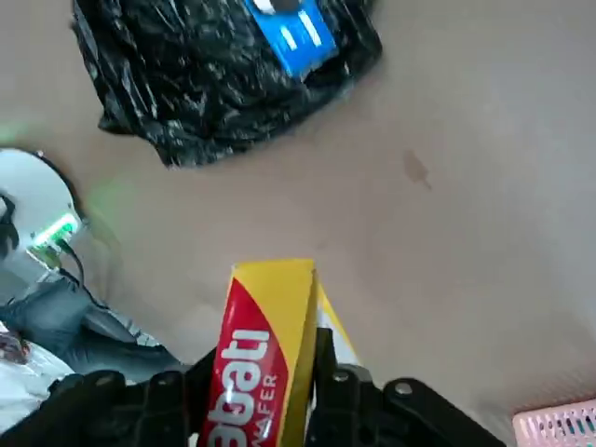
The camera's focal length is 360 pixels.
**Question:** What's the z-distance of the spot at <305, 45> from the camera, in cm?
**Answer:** About 37.3 centimeters.

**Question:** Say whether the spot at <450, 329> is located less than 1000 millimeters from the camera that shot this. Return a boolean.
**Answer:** true

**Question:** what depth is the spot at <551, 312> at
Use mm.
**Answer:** The spot at <551, 312> sits about 609 millimeters away.

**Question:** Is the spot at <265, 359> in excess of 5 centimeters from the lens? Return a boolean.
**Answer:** true

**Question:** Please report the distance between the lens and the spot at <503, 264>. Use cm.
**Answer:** Roughly 56.7 centimeters.

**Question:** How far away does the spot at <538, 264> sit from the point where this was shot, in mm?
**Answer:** Looks like 556 millimeters.

